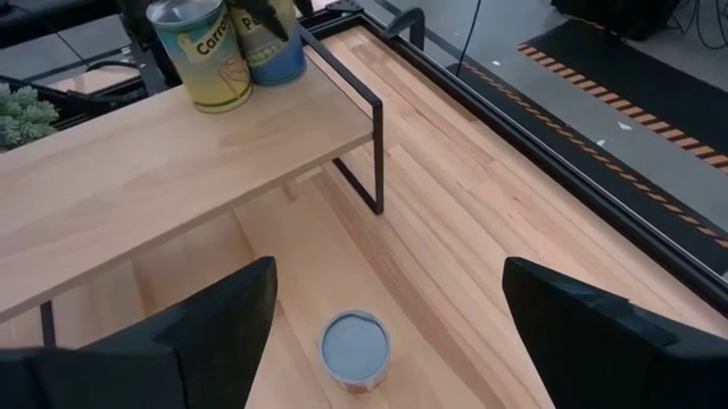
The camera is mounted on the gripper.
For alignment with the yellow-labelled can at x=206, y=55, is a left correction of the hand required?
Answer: yes
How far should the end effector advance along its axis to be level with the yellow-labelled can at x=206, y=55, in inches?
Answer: 10.9 inches
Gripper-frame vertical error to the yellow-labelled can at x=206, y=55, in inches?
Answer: up by 2.7 inches
